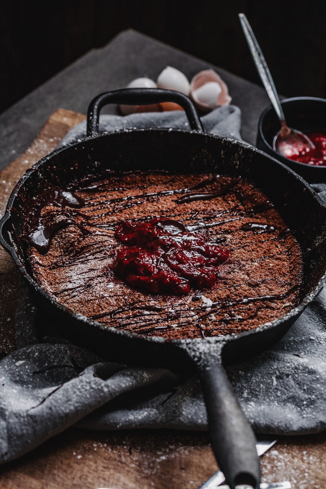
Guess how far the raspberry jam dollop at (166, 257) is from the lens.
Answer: 60.3 centimetres.
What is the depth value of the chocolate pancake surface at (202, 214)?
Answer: 66.6 centimetres.
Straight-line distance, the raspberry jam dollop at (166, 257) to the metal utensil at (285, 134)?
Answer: 24.9 centimetres.
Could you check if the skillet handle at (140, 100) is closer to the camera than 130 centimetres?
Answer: Yep.
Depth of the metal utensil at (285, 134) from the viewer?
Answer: 76.8 centimetres.
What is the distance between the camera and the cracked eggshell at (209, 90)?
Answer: 82.7 centimetres.
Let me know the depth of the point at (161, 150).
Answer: 69.6 centimetres.
